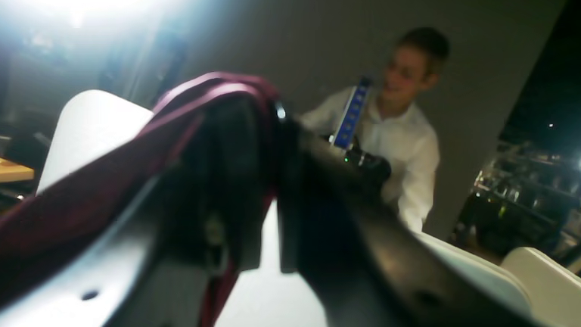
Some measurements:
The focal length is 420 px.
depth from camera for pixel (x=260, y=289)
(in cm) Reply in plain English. From where the picture was taken, pixel (x=260, y=289) is about 60 centimeters away.
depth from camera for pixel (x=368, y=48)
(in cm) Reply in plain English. From where the picture was taken, pixel (x=368, y=48) is about 284 centimeters away.
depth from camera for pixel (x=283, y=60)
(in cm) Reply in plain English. From where the picture was taken, pixel (x=283, y=60) is about 274 centimeters away.
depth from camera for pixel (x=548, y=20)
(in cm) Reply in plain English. From where the picture was taken, pixel (x=548, y=20) is about 297 centimeters away.
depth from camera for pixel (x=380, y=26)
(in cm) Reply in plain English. From where the picture was taken, pixel (x=380, y=26) is about 284 centimeters away.
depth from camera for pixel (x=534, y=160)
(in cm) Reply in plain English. From where the picture was taken, pixel (x=534, y=160) is about 340 centimeters away.
